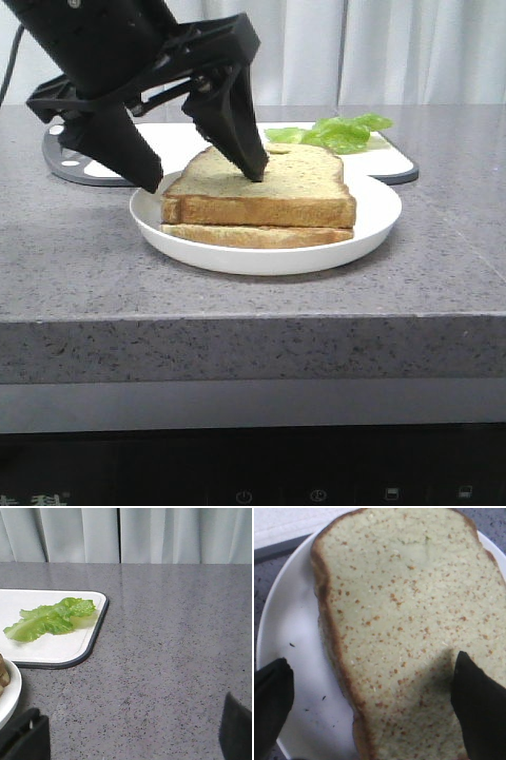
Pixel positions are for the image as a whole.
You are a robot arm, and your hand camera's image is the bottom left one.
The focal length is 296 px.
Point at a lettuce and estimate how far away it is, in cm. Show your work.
Pixel: (51, 619)
Edges: (4, 632), (95, 607)
Size in pixels = √((95 − 4)² + (632 − 607)²) = 94 px
Real size ≈ 14.9 cm
Distance from the camera = focal length × real size / size in pixels = 296 × 14.9 / 94 = 46.9 cm
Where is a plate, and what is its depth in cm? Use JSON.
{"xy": [5, 703], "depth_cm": 35.7}
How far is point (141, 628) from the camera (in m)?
0.500
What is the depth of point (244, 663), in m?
0.415
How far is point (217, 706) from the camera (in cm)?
35.2
